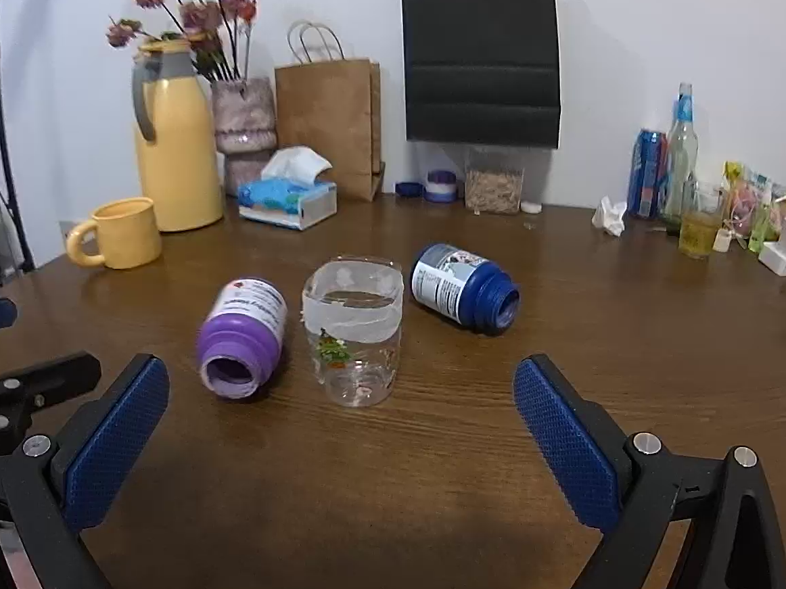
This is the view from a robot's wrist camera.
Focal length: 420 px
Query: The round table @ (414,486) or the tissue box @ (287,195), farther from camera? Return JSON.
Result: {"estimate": "tissue box"}
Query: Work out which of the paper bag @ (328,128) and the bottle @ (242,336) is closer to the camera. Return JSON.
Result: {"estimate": "bottle"}
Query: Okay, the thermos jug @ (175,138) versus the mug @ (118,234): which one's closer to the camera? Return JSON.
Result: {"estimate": "mug"}
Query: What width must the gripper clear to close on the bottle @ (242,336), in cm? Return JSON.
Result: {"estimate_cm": 6.4}
